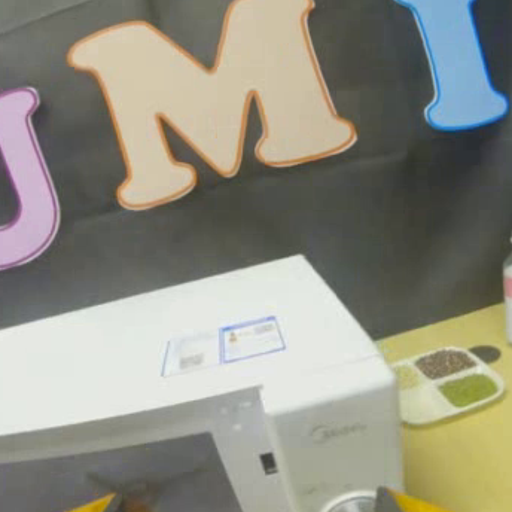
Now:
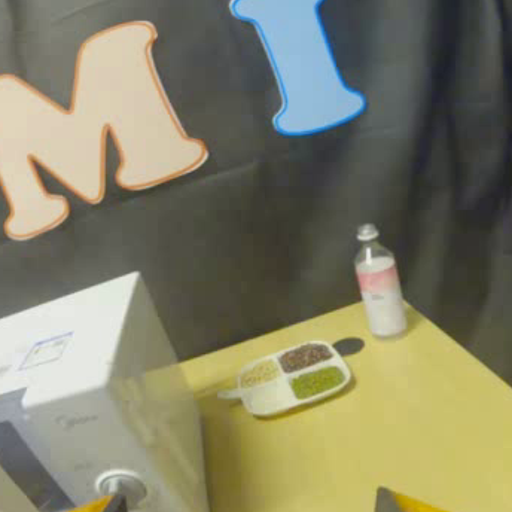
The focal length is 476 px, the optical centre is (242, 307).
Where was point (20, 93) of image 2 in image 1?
[154, 42]
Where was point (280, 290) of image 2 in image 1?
[408, 291]
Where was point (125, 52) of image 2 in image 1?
[279, 17]
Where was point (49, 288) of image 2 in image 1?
[157, 269]
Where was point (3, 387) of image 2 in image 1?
[220, 384]
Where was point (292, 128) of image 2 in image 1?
[442, 122]
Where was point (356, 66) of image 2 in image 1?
[501, 68]
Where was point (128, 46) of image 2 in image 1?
[283, 11]
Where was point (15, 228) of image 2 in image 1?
[130, 196]
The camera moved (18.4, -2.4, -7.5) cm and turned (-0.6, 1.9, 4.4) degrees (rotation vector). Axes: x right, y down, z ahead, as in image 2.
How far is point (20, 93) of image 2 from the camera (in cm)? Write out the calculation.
Match in image 1: (154, 42)
Lens distortion: too large to triangulate
Depth ≈ 65.4 cm
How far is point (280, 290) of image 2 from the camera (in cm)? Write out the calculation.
Match in image 1: (408, 291)
Lens distortion: too large to triangulate
Depth ≈ 84.3 cm
